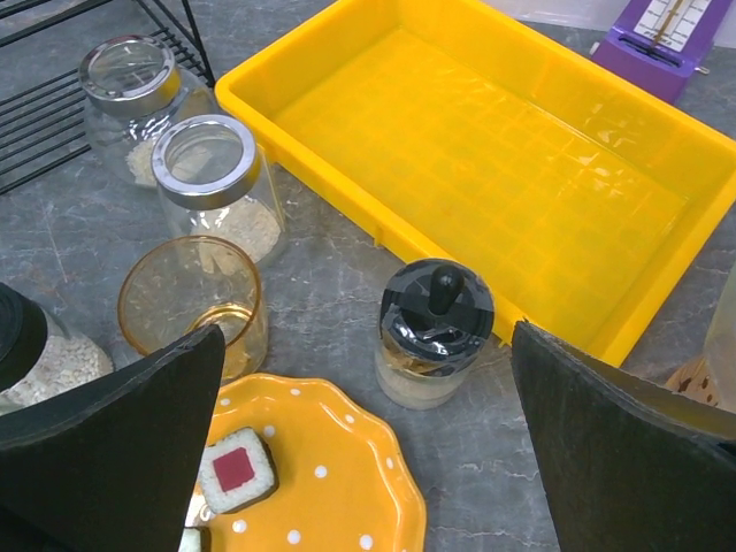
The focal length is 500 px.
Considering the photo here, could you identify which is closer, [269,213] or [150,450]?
[150,450]

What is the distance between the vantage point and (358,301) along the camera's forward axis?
15.33 inches

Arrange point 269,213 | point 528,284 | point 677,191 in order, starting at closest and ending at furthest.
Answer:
point 269,213 < point 528,284 < point 677,191

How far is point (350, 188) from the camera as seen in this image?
36.3 cm

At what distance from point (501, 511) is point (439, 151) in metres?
0.300

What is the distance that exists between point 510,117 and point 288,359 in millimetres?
307

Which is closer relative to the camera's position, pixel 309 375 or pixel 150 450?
pixel 150 450

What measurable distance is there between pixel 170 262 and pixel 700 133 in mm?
410

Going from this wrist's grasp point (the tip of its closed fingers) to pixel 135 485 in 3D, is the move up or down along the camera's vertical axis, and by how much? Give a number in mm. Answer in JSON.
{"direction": "down", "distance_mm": 23}

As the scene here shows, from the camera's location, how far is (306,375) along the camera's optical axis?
36.2 cm

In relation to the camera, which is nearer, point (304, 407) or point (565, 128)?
point (304, 407)

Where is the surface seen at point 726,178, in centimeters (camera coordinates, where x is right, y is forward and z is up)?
(27.6, 37.8, 7.5)

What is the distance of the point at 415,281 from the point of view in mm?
273

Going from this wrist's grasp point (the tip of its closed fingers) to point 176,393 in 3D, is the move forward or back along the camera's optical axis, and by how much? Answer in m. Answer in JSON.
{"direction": "back", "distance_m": 0.035}

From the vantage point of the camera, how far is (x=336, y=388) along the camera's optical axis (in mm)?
334

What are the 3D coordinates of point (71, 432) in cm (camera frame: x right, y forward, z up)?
(-4.5, 7.6, -2.4)

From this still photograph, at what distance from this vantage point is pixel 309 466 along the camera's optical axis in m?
0.325

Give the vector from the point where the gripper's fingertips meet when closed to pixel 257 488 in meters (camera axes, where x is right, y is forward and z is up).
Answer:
(-0.066, 0.146, -0.109)

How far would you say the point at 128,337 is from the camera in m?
0.279

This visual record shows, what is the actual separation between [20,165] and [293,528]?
0.395 m

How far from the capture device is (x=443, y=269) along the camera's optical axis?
236 millimetres

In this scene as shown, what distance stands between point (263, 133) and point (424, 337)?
223 millimetres

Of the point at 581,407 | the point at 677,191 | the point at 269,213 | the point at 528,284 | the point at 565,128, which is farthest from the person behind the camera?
the point at 565,128

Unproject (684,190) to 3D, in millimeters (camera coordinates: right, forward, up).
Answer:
(275, 427, 74)

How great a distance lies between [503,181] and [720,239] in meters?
0.190

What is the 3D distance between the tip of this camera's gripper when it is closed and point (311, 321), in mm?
237

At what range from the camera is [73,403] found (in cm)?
8.8
